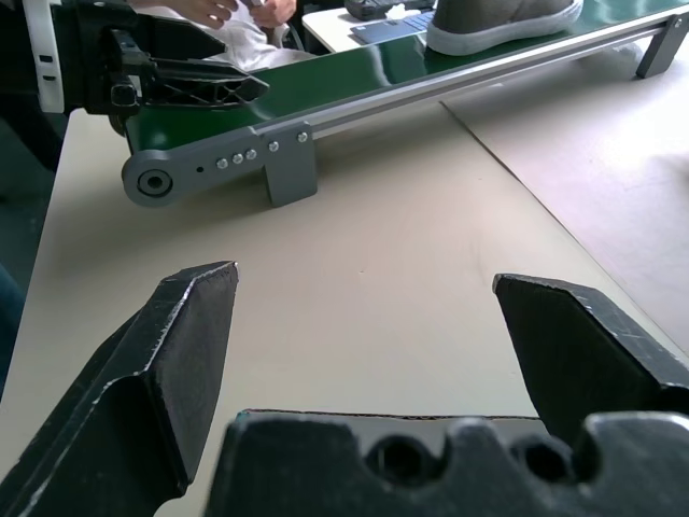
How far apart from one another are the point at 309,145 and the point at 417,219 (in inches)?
4.11

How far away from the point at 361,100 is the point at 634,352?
25.4 cm

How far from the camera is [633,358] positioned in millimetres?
62

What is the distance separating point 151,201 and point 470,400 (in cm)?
21.1

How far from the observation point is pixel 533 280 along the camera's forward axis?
0.091 metres

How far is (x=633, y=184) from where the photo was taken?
355 mm

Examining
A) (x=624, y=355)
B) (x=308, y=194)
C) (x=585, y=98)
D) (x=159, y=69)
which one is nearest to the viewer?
(x=624, y=355)

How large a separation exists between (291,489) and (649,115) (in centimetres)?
52.2

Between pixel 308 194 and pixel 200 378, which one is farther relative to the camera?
pixel 308 194

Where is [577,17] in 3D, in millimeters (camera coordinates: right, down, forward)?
(198, -200, 359)

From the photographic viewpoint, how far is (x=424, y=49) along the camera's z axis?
0.338 m

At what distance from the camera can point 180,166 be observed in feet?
0.792

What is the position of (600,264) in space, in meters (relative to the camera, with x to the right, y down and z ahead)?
(0.179, 0.006, 0.296)

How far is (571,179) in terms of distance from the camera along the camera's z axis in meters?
0.364

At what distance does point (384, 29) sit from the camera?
2.587 ft

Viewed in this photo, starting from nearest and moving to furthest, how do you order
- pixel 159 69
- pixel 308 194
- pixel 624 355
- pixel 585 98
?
pixel 624 355
pixel 159 69
pixel 308 194
pixel 585 98

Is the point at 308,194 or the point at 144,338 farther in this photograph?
the point at 308,194

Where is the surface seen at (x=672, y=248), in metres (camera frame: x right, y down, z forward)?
(0.235, -0.005, 0.303)

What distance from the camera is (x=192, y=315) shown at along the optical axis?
7.3 cm

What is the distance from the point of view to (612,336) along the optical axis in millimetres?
66

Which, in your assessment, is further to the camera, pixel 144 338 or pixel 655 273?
pixel 655 273

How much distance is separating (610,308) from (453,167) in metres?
0.329

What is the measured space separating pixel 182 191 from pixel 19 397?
0.136 m
